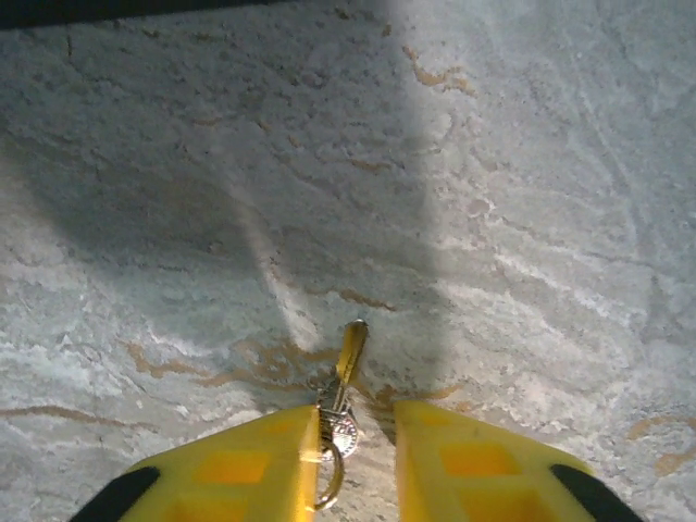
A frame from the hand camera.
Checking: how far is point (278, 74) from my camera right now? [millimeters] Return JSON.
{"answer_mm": 85}
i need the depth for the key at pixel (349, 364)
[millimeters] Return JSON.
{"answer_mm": 92}
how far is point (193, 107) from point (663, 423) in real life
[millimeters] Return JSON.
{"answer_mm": 118}
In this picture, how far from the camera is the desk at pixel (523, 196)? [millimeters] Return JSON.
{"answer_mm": 84}
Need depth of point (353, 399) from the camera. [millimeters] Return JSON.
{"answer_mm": 93}
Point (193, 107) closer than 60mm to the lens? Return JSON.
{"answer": false}
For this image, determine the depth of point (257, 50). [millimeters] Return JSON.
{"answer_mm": 85}
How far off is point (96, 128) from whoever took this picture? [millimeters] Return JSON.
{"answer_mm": 91}
